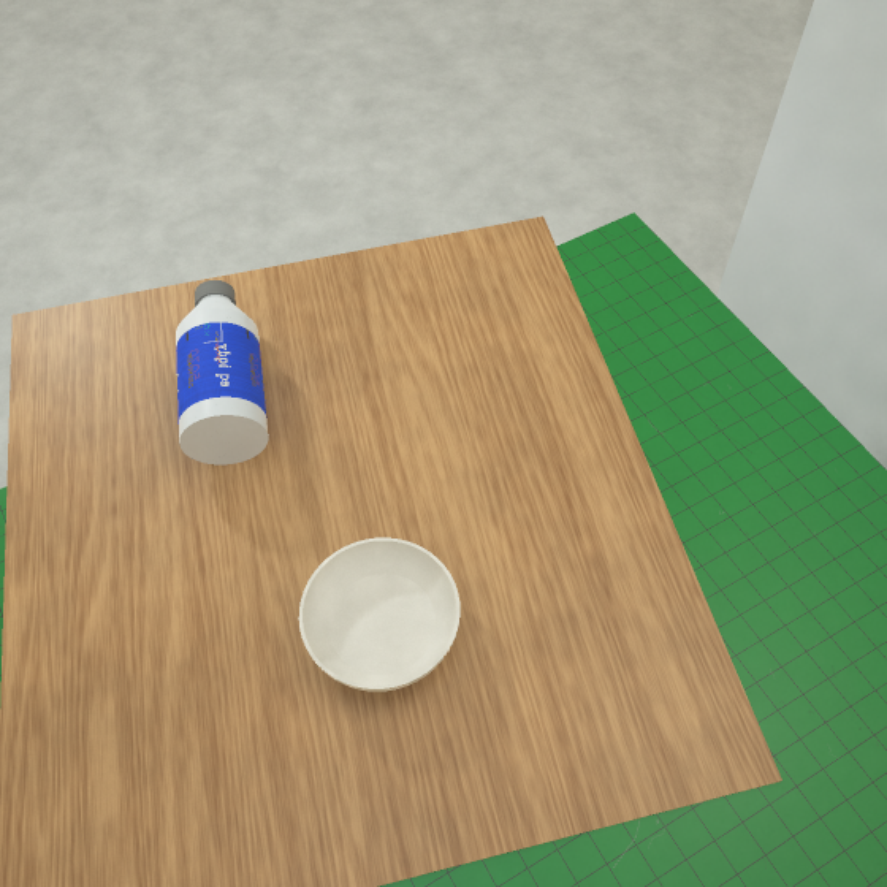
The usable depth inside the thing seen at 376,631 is 2.1 cm.
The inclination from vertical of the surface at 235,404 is 63°.
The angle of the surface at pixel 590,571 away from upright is 90°.
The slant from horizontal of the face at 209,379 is 3°.
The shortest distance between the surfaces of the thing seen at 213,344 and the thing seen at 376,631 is 10.3 cm.
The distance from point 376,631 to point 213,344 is 22.8 cm.
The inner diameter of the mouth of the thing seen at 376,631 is 9.4 cm.
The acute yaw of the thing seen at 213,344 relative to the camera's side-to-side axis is 80°.
